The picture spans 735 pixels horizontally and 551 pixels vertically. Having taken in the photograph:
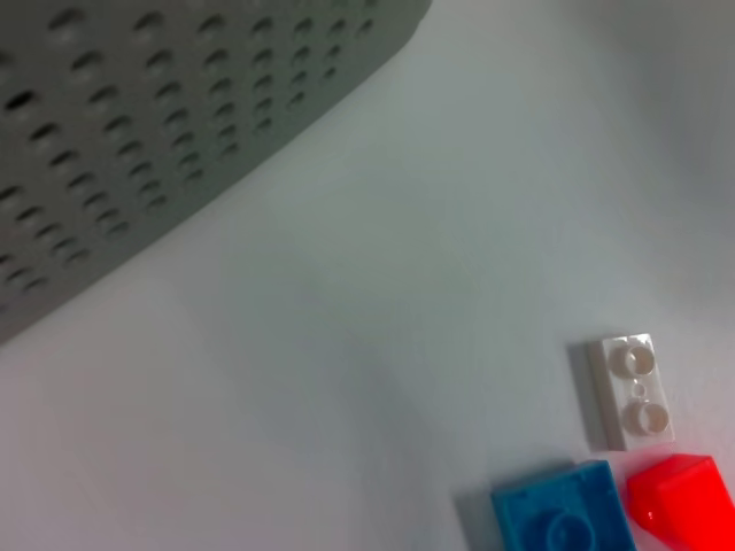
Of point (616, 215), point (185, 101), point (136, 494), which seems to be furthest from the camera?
point (616, 215)

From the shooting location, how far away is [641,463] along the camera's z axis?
197mm

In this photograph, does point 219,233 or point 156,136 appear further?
point 219,233

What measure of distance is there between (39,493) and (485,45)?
176 millimetres

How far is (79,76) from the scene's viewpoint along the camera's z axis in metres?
0.096

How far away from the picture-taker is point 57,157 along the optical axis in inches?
4.35

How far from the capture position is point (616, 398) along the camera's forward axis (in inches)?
7.52

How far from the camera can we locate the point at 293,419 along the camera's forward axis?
187mm

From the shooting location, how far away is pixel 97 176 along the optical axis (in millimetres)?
125

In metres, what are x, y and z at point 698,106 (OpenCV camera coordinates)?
(0.106, -0.055, 0.222)

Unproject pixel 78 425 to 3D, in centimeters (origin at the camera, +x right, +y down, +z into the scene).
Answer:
(-7.1, 3.7, 17.9)

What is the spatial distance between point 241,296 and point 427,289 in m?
0.052

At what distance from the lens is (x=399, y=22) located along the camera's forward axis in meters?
0.182

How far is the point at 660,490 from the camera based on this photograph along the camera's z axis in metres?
0.183

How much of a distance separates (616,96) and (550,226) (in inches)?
1.90

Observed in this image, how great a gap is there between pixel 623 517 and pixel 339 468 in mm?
74

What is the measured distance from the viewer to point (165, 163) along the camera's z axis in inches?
5.58

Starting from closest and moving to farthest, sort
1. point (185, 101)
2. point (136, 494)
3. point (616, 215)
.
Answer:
1. point (185, 101)
2. point (136, 494)
3. point (616, 215)

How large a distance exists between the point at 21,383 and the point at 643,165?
18.6cm

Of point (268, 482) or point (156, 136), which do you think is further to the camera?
point (268, 482)

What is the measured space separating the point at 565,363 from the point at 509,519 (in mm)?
47

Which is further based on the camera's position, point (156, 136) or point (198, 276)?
point (198, 276)

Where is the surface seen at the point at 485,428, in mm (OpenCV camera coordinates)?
(35, 41, 193)
